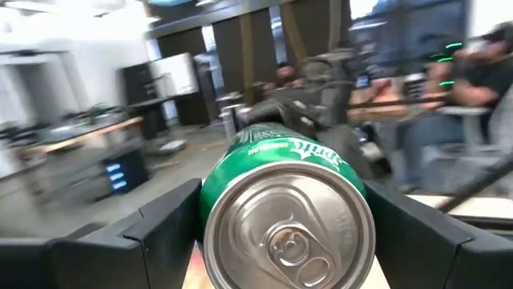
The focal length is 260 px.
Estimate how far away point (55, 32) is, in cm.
378.2
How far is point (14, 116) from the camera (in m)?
3.47
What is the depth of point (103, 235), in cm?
6.0
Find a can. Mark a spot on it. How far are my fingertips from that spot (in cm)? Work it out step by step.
Where the fingertips would meet: at (282, 192), depth: about 11.0 cm
Can: at (285, 216), depth: about 7.6 cm
Ahead = object depth - fingertip depth = 7.6 - 11.0 = -3.4 cm
Right of the fingertips: about -0.2 cm
Down from the fingertips: about 0.1 cm
Total distance = sqrt(ahead^2 + right^2 + down^2) = sqrt((-3.4)^2 + (-0.2)^2 + 0.1^2) = 3.4 cm
